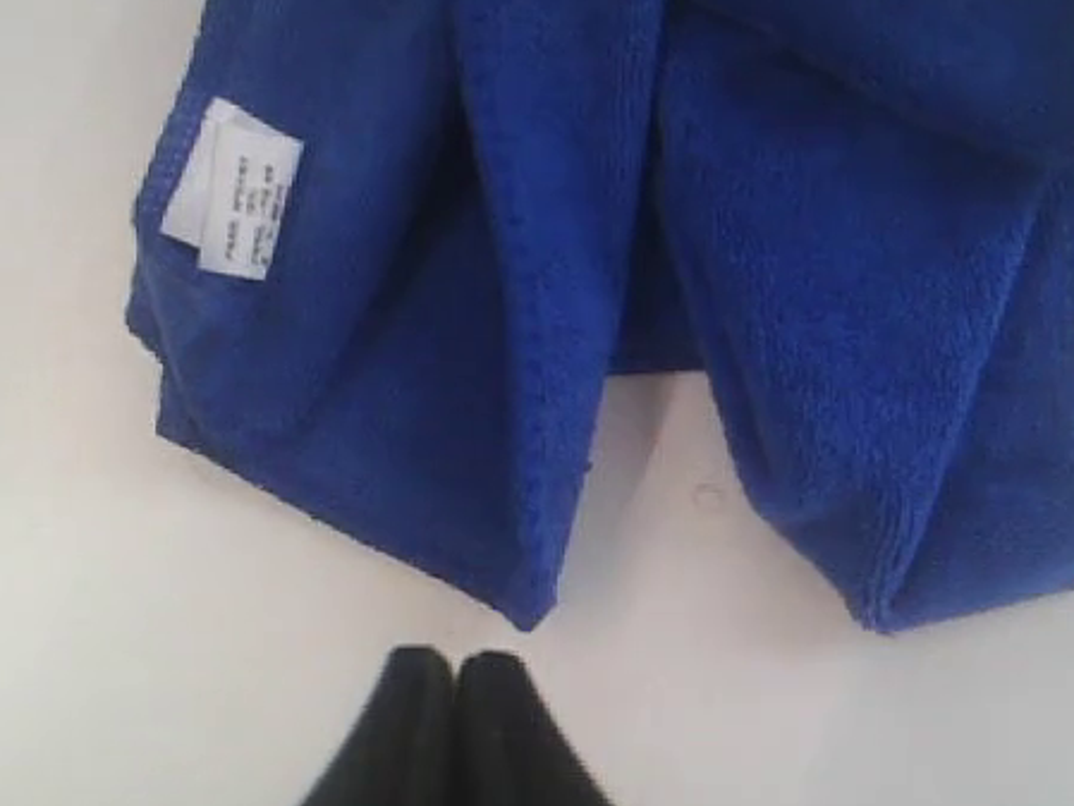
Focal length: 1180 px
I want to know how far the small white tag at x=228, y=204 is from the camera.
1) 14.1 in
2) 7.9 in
2
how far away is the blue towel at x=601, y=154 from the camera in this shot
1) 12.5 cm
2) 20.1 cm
2
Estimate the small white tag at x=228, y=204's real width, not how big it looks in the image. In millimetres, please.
17 mm
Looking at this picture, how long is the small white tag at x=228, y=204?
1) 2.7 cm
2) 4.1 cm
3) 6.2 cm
1
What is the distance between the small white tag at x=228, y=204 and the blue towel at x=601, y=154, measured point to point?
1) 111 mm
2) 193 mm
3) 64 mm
3
